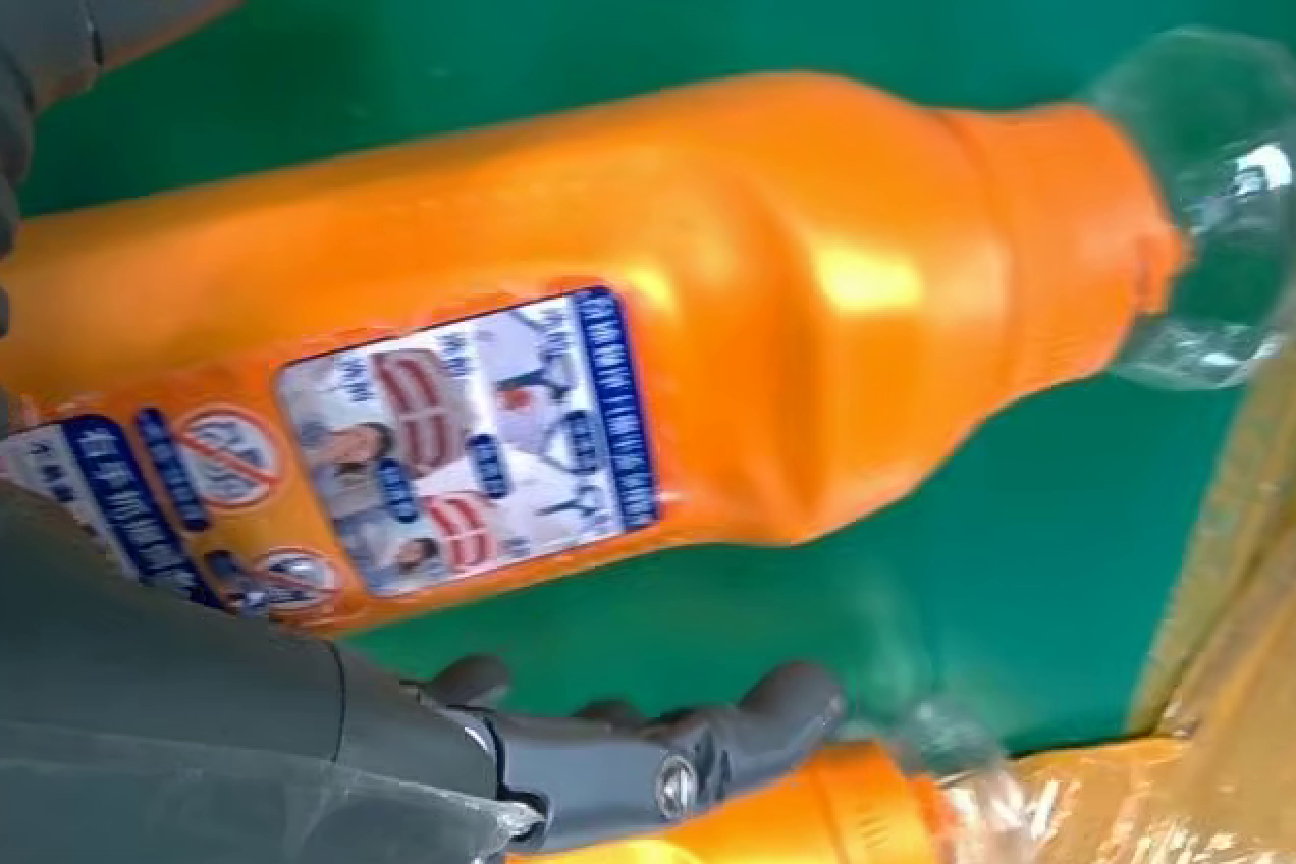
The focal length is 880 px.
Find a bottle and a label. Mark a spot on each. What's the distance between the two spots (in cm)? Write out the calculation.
Bottle: pixel (447, 367), depth: about 15.1 cm
Label: pixel (469, 422), depth: about 15.8 cm
Gap in the image plane: about 0.9 cm
Depth gap = 15.8 - 15.1 = 0.7 cm
Distance = sqrt(gap in the image plane^2 + depth gap^2) = sqrt(0.9^2 + 0.7^2) = 1.1 cm
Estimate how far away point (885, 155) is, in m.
0.150
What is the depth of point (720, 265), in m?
0.151
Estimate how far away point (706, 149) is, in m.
0.146
